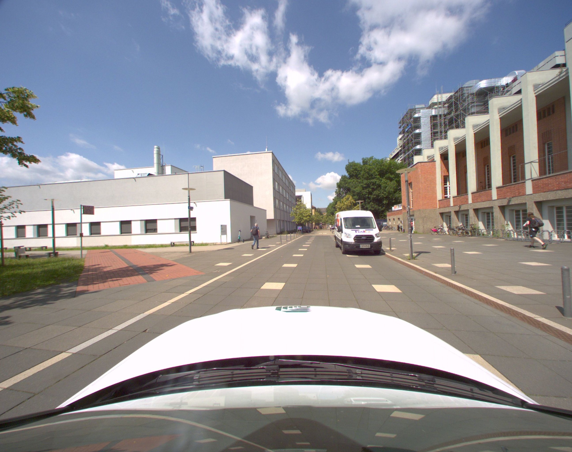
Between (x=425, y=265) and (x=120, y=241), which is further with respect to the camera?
(x=120, y=241)

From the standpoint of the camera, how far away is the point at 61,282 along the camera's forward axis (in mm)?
6195

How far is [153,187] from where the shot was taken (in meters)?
25.8

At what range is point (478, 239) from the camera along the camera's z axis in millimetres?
15972

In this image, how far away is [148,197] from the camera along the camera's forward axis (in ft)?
84.8

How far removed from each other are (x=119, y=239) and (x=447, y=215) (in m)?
38.4

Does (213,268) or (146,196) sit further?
(146,196)

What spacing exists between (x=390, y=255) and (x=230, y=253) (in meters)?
8.62

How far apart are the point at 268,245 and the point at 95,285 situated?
11.7 metres

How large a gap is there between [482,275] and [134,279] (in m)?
9.94

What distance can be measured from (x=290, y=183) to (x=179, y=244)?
45.0m

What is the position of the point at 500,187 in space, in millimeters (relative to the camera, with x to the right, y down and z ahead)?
(17094, -2951, 17399)

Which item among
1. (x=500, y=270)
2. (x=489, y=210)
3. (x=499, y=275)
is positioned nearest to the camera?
(x=499, y=275)

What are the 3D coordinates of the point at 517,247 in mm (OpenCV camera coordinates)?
(11651, 1148, 10965)

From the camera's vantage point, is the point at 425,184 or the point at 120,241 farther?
the point at 425,184

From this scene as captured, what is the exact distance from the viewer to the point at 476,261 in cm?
795

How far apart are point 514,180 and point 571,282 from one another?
20418mm

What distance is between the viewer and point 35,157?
6186 millimetres

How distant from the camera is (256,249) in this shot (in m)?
14.7

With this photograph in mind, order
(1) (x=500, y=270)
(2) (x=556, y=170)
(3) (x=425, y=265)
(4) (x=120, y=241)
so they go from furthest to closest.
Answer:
(4) (x=120, y=241), (2) (x=556, y=170), (3) (x=425, y=265), (1) (x=500, y=270)

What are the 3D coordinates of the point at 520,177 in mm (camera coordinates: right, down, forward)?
(19779, -4006, 18401)

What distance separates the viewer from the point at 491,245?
12134 mm

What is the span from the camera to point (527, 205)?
15239 millimetres
